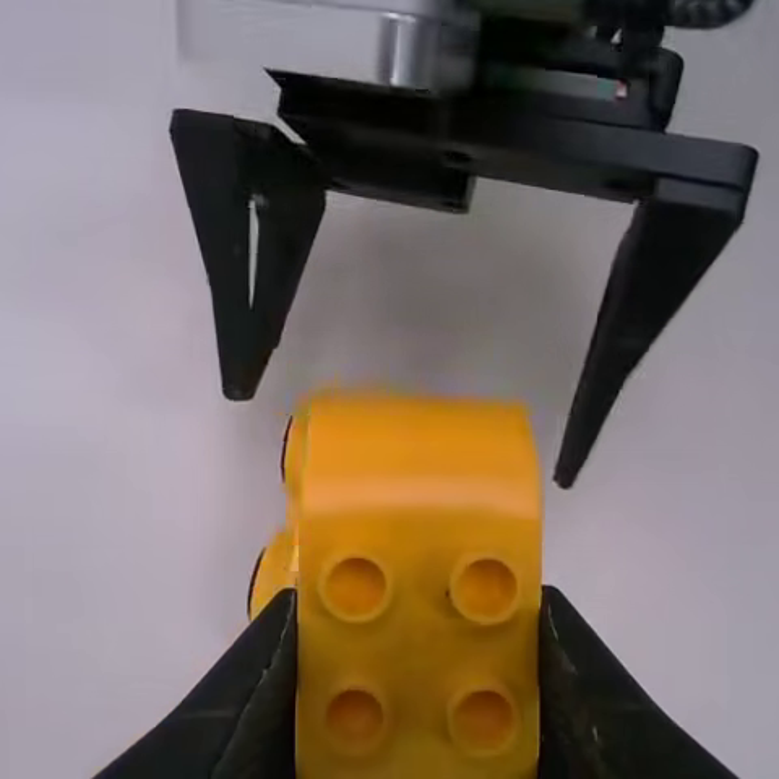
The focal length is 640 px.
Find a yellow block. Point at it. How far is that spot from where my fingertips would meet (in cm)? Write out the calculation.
Where the fingertips would meet: pixel (406, 625), depth ≈ 9.5 cm
Yellow block: pixel (416, 494), depth ≈ 8.4 cm
Forward = object depth - fingertip depth = 8.4 - 9.5 = -1.1 cm
Right of the fingertips ≈ 0.1 cm
Down from the fingertips ≈ -2.1 cm
Straight-line distance = √(forward² + right² + down²) = √((-1.1)² + 0.1² + (-2.1)²) = 2.4 cm
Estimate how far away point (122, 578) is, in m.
0.23
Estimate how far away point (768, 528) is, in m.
0.22
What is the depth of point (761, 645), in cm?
20.6
